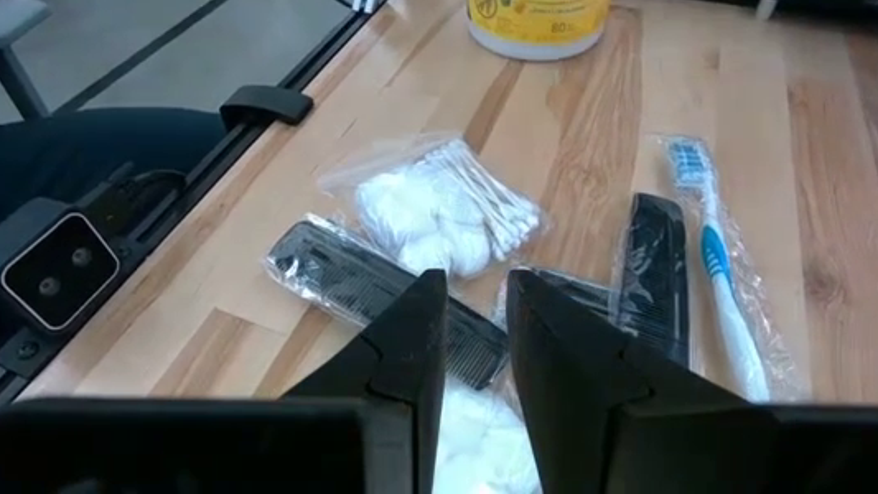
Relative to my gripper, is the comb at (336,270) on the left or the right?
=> left
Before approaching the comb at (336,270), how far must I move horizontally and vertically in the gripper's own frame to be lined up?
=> 0.052 m left, 0.063 m down
